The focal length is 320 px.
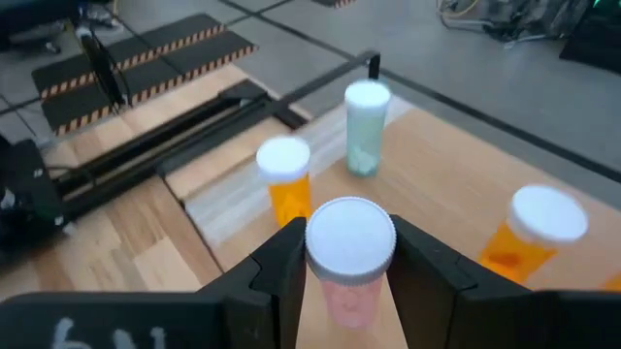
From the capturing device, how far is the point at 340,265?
8.5cm

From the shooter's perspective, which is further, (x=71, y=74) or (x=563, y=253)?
(x=71, y=74)

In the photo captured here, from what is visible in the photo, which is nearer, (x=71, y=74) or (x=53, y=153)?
(x=53, y=153)

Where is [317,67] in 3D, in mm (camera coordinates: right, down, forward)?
(17, -804, 2305)

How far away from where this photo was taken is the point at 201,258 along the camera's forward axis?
350mm

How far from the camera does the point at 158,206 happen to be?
0.402 metres

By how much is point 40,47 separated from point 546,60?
13.462ft

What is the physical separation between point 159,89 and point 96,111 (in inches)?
16.32

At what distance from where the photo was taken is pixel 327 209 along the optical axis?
9.7 centimetres

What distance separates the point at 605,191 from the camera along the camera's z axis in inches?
56.61

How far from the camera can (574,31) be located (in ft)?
6.969

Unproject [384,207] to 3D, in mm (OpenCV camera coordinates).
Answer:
(45, 20, 203)

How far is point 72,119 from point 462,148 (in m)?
2.420

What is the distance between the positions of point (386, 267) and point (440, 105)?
206.0cm

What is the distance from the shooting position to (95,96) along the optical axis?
2.135 metres

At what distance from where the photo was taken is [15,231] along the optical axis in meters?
0.348

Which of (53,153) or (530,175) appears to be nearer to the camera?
(530,175)

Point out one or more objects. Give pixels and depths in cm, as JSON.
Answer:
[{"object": "orange bottle", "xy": [284, 179], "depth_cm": 15.1}, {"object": "white cap", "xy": [349, 240], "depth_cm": 9.0}]
